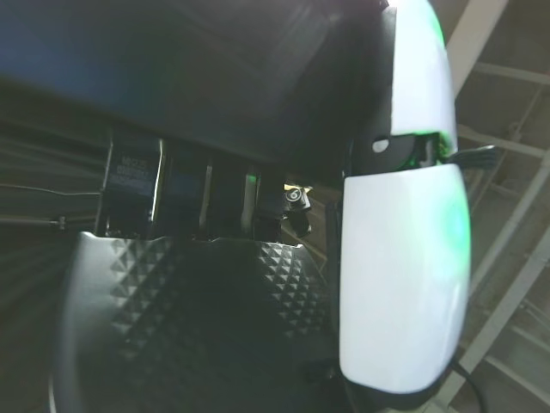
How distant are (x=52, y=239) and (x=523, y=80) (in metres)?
2.436

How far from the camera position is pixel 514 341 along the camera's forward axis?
2047mm

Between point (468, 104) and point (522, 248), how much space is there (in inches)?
41.61

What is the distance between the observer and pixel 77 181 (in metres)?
0.627

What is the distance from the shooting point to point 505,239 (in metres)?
1.725

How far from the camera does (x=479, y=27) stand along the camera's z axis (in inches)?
60.51

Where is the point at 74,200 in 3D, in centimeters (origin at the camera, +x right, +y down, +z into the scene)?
(-42.9, -5.5, 57.6)

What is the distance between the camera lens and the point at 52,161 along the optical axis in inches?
24.29

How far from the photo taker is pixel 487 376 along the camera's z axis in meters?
2.172

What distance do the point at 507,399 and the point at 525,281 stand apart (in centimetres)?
97.2

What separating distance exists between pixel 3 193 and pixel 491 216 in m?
2.559

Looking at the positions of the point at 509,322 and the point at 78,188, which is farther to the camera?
the point at 509,322

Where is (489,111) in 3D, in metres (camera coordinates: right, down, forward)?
(1.378, -0.775, 1.876)

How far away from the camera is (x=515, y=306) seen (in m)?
1.952

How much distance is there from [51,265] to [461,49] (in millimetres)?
2121

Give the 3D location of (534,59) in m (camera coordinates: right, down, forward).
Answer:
(1.504, -1.004, 1.647)

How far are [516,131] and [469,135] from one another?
26.5 centimetres

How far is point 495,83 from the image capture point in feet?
5.921

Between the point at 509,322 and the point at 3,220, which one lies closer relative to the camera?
the point at 3,220

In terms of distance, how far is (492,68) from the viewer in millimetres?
1803
